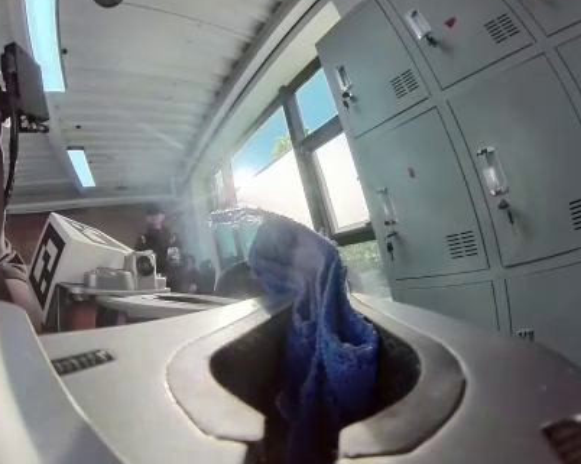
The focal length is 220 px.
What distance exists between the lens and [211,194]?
4.118m

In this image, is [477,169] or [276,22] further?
[276,22]

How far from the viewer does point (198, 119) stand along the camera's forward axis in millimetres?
2701

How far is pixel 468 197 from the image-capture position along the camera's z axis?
15.44 inches

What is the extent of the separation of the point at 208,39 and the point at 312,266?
2.240m

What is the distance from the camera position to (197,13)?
3.724ft

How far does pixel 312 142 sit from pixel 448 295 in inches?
61.69

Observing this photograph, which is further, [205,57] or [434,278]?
[205,57]

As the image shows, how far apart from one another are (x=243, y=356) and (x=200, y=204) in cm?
431.6

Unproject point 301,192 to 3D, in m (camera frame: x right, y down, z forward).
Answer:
(0.101, -0.379, 2.107)

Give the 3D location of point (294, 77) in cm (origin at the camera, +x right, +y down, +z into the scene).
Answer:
(-0.8, -147.3, 178.1)

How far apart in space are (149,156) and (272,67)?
2844 mm

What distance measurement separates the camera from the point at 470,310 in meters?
0.434

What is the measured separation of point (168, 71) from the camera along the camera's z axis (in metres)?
1.682

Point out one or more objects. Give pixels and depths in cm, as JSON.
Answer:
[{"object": "blue cloth", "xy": [324, 341], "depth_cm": 8.6}]

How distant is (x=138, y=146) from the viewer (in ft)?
9.567

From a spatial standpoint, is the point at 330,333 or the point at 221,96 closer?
the point at 330,333

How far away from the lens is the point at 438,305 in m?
0.502
